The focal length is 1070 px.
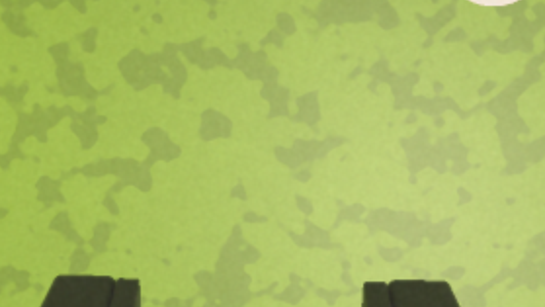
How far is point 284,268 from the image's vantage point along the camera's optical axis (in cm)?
24.6

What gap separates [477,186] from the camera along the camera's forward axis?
0.239 meters

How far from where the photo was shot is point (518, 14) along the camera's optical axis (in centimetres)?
22.3

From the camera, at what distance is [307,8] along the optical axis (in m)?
0.222

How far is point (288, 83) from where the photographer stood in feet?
0.748

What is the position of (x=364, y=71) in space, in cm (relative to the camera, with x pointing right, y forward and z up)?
(2.0, 22.7, 1.7)

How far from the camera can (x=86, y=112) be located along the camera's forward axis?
0.229m

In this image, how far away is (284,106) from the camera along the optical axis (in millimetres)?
230

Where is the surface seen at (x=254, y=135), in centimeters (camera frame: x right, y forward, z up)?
(-0.4, 23.3, 0.4)

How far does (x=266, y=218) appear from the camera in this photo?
240 mm

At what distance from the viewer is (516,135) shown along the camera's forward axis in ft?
0.768
